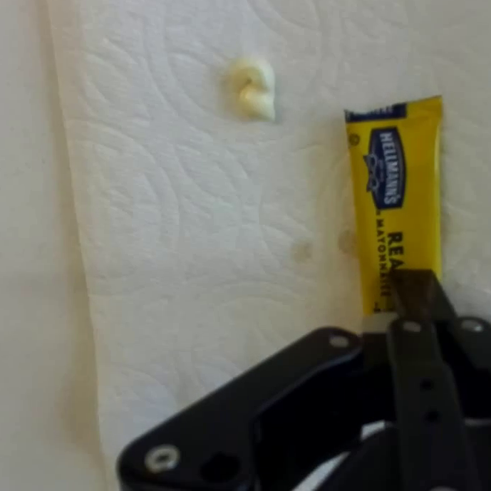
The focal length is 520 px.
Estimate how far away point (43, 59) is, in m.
0.159
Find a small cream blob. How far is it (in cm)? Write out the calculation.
Position in the image: (251, 78)
Opposite edges: (251, 57), (252, 117)
Size in pixels = √((252 − 251)² + (117 − 57)²) = 60 px
Actual size ≈ 1.7 cm
Distance = focal length × actual size ÷ size in pixels = 520 × 1.7 ÷ 60 = 14.7 cm
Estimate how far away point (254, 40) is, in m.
0.152
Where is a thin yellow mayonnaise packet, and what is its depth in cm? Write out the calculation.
Position in the image: (394, 132)
Opposite edges: (356, 209), (439, 202)
Size in pixels = √((439 − 356)² + (209 − 202)²) = 83 px
Actual size ≈ 2.6 cm
Distance = focal length × actual size ÷ size in pixels = 520 × 2.6 ÷ 83 = 16.3 cm
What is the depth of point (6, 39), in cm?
15.7
